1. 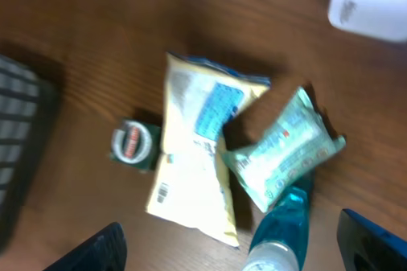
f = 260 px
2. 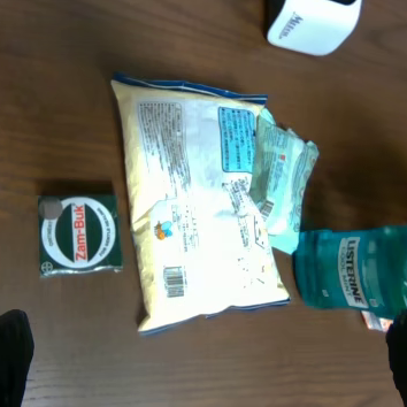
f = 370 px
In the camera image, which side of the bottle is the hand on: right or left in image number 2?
left

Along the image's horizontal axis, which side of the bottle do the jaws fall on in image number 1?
left

